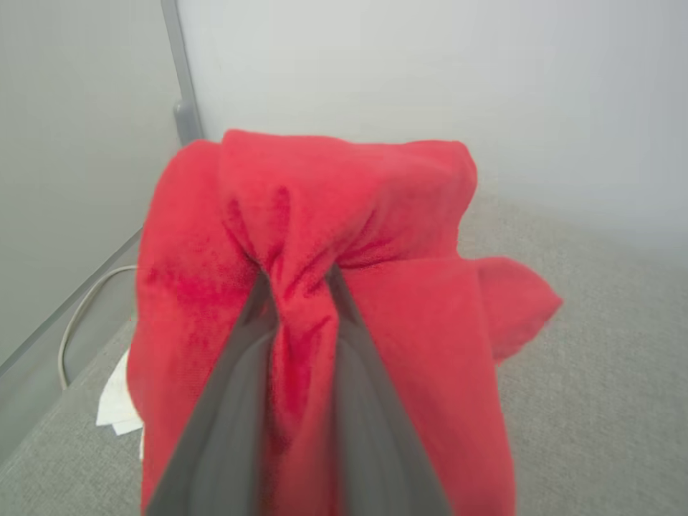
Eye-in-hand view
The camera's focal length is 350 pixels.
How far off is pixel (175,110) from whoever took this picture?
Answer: 57.7 centimetres
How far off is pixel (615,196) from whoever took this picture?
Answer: 43.1 centimetres
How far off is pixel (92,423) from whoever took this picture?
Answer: 20.0 centimetres
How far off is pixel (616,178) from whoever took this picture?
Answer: 41.8 centimetres
